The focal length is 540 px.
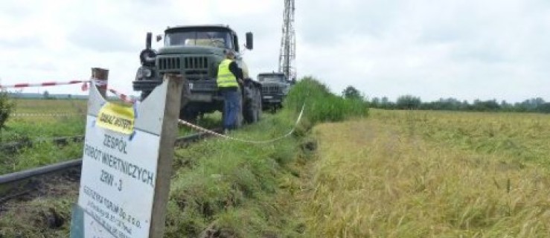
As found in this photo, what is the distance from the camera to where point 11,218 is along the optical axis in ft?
12.3

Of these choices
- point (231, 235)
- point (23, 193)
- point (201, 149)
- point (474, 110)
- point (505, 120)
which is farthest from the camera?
point (474, 110)

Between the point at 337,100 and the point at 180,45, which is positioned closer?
the point at 180,45

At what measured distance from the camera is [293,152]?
900 centimetres

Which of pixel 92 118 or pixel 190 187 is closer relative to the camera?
pixel 92 118

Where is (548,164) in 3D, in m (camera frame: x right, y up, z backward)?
(4.46, -0.75, -8.84)

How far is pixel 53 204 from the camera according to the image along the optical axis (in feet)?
13.9

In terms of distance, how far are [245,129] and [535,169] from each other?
256 inches

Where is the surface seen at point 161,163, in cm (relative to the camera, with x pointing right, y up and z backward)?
(-51, -20, -242)

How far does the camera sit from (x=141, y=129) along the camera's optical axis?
258cm

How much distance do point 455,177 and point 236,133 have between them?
585 cm

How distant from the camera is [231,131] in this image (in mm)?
11227

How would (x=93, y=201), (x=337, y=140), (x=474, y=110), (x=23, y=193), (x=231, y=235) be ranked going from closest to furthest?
1. (x=93, y=201)
2. (x=231, y=235)
3. (x=23, y=193)
4. (x=337, y=140)
5. (x=474, y=110)

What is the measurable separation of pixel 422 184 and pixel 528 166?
3.74 metres

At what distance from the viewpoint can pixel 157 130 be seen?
2.44 metres

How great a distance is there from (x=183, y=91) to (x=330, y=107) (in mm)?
16533

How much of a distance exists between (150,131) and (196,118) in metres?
12.2

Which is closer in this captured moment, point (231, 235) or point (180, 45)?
point (231, 235)

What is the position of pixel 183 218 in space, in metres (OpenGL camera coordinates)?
(-0.72, -0.79, -4.29)

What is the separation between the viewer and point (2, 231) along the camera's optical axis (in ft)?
11.4

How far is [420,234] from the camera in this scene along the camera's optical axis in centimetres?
392

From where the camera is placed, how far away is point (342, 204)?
4910mm

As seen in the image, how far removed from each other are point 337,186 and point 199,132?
18.8 feet
